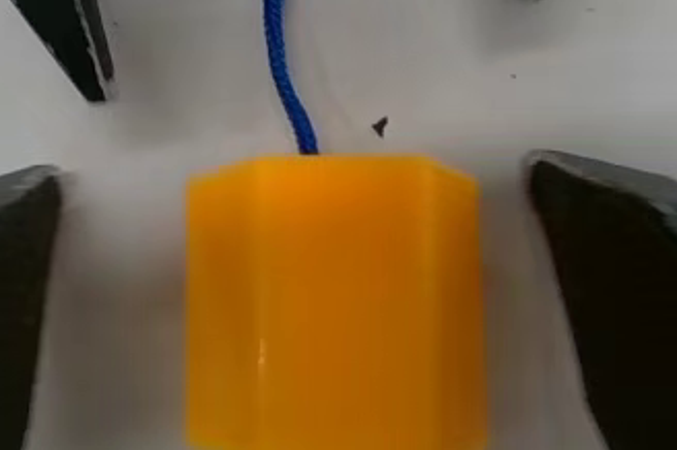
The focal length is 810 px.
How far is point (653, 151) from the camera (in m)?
0.100
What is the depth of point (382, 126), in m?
0.103
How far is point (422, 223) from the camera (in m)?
0.078
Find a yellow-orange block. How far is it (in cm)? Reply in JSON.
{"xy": [335, 318], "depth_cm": 7.6}
